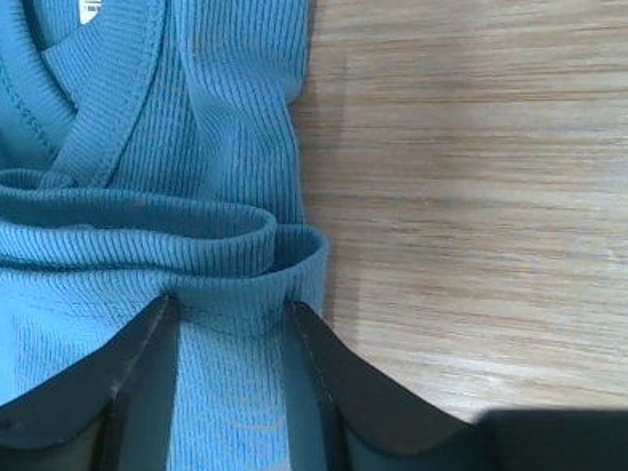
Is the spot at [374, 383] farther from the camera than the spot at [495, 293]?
No
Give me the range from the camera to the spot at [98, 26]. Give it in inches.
It's about 6.5 inches away.
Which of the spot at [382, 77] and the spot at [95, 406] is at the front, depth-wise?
It looks like the spot at [95, 406] is nearer.
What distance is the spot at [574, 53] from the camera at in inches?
The spot at [574, 53] sits about 5.4 inches away.
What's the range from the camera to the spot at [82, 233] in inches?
That's 5.6 inches.
